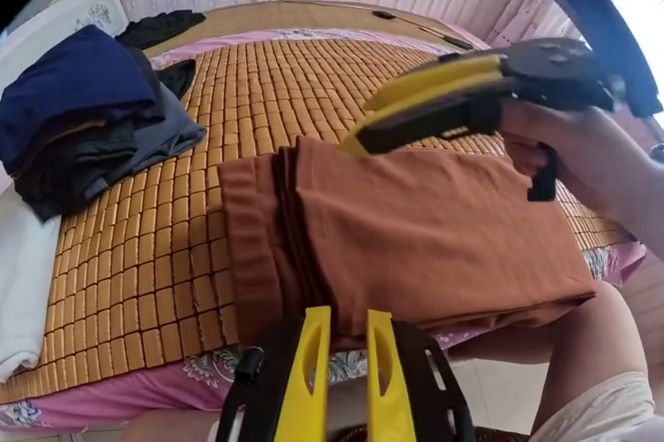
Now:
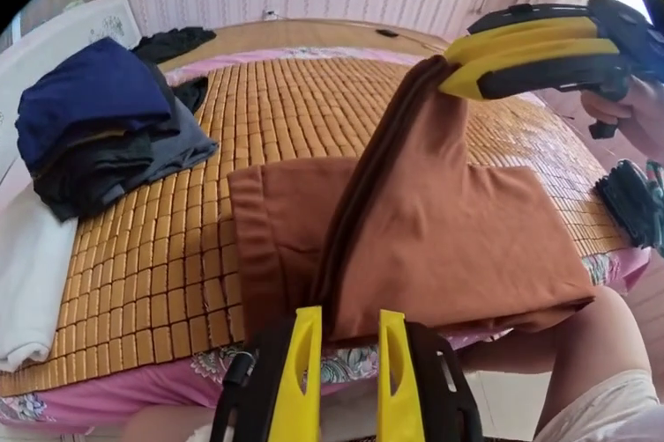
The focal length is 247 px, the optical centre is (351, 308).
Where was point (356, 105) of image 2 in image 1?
[352, 87]
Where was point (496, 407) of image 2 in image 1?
[491, 395]
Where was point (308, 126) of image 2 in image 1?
[301, 109]
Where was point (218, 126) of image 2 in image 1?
[206, 110]
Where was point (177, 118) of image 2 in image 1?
[162, 104]
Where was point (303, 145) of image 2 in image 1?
[296, 129]
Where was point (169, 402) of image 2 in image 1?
[162, 406]
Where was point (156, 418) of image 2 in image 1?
[151, 424]
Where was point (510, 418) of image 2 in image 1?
[505, 408]
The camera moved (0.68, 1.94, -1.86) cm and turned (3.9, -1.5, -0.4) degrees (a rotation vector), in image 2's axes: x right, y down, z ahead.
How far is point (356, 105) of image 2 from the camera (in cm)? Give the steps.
In image 1: (352, 87)
Lens distortion: too large to triangulate
Depth by eye ≈ 57.9 cm
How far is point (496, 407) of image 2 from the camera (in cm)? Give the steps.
In image 1: (491, 395)
Lens distortion: too large to triangulate
Depth by eye ≈ 108.1 cm
